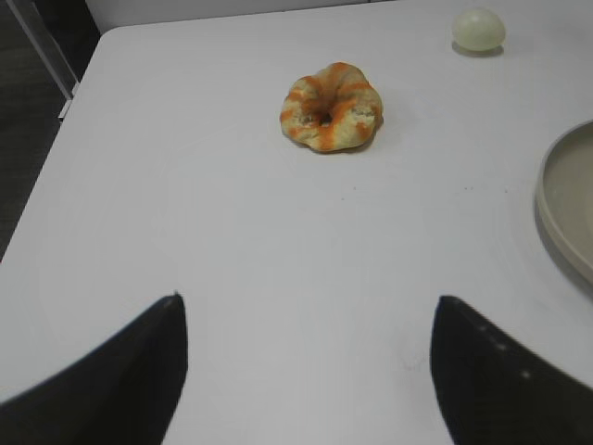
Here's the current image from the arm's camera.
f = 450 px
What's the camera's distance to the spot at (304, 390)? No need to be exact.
29 cm.
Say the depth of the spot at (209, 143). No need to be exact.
44 cm.
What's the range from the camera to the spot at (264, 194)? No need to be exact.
39 cm.
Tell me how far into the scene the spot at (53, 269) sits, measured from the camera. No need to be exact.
35 cm.
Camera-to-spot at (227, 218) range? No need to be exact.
37 cm.
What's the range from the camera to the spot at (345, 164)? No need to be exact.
41 cm.
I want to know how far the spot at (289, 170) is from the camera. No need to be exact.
40 cm.
